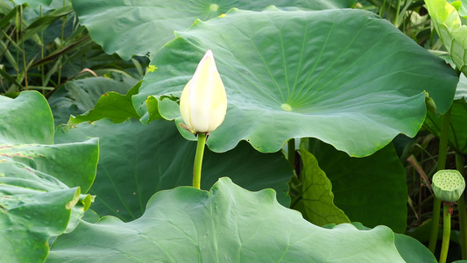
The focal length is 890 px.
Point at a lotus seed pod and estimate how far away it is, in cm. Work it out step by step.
Pixel: (448, 185)
Endpoints: (433, 176), (463, 192)
Span in the image = √((463 − 433)² + (192 − 176)²) = 34 px
Actual span ≈ 5.2 cm
Depth = focal length × actual span / span in the image = 890 × 5.2 / 34 = 136.1 cm
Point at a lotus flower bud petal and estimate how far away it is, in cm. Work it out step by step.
Pixel: (204, 97)
Endpoints: (200, 131), (209, 50)
Span in the image = √((209 − 200)² + (131 − 50)²) = 81 px
Actual span ≈ 11.2 cm
Depth = focal length × actual span / span in the image = 890 × 11.2 / 81 = 123.1 cm
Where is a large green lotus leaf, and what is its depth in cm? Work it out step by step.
Pixel: (307, 79)
Endpoints: (146, 74), (454, 87)
Span in the image = √((454 − 146)² + (87 − 74)²) = 308 px
Actual span ≈ 54.9 cm
Depth = focal length × actual span / span in the image = 890 × 54.9 / 308 = 158.6 cm
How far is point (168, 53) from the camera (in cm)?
159.7
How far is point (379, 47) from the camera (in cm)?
161.1
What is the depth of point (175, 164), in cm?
157.5
